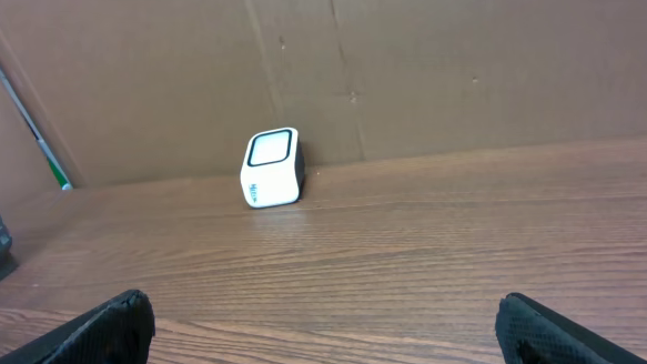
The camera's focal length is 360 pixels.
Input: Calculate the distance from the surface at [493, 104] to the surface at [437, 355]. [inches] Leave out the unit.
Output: 15.8
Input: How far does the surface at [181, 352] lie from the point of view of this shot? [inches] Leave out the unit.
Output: 13.5
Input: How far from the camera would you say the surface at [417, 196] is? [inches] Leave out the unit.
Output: 19.4
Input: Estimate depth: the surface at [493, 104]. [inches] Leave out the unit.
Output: 21.3
